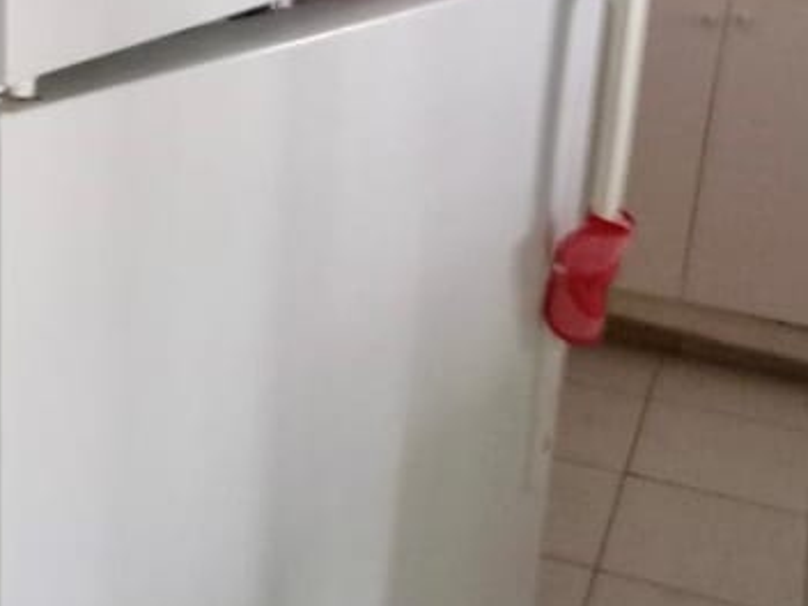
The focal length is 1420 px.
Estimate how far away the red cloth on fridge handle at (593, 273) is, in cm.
125.3
